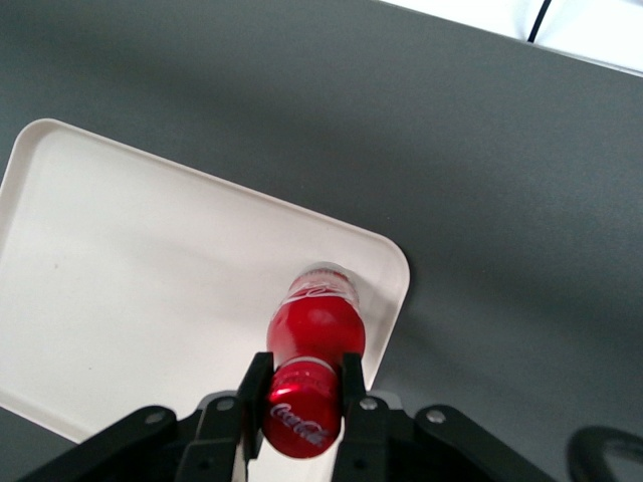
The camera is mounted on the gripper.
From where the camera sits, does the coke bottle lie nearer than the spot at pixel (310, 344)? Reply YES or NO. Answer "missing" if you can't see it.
YES
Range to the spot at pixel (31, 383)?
13.9 inches
